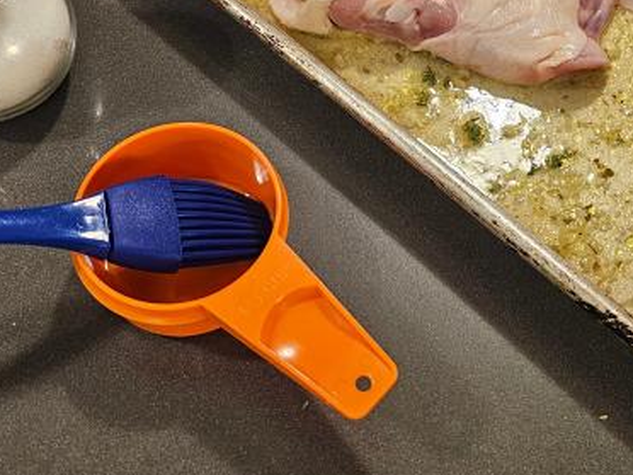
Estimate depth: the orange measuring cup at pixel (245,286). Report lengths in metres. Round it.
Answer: Close to 0.47 metres.
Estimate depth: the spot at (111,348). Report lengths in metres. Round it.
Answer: Close to 0.50 metres.
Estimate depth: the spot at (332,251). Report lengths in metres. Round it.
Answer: Close to 0.53 metres.
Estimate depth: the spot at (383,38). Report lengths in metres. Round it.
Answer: Close to 0.58 metres.
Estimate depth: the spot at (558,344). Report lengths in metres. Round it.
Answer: Close to 0.51 metres.
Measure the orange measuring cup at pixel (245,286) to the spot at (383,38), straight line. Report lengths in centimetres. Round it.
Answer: That's roughly 14 centimetres.
